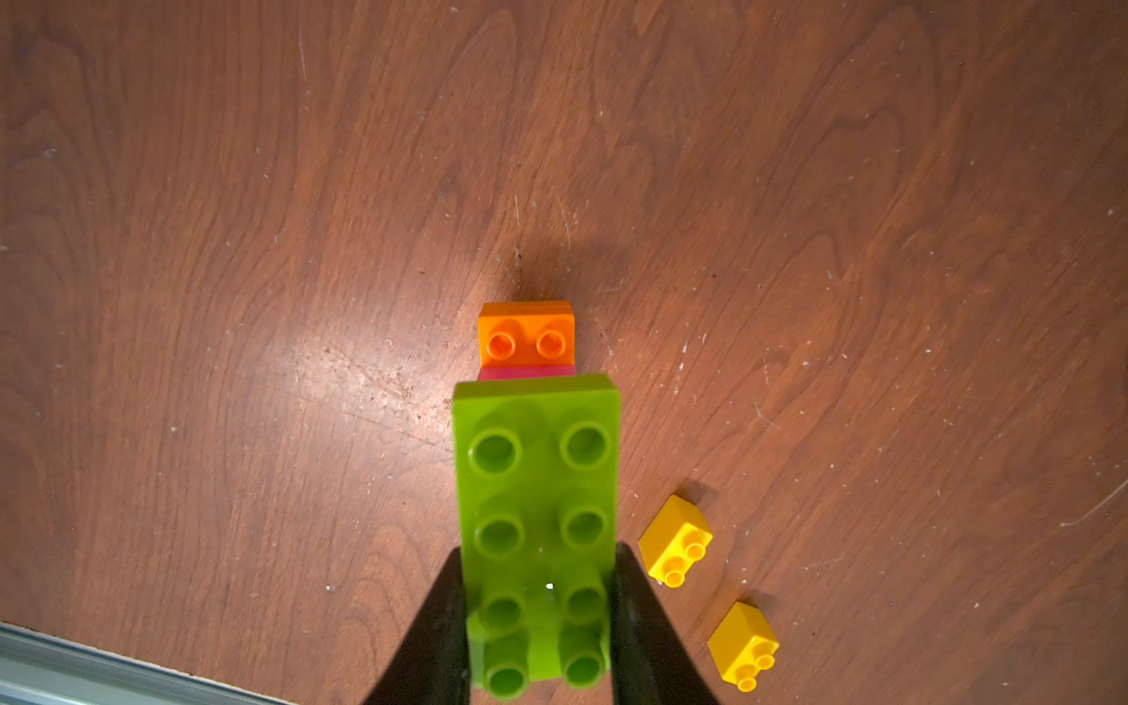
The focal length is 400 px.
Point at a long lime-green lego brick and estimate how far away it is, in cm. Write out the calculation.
Pixel: (537, 488)
Endpoints: (461, 541), (616, 533)
Span in the image = sqrt((616 - 461)**2 + (541 - 533)**2) = 155 px
Actual span ~ 3.1 cm
Depth = focal length * actual span / span in the image = 400 * 3.1 / 155 = 8.0 cm
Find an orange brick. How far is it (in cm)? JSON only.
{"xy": [526, 334], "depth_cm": 13.3}
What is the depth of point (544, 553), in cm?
7.9
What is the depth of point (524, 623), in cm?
8.2
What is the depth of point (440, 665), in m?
0.06
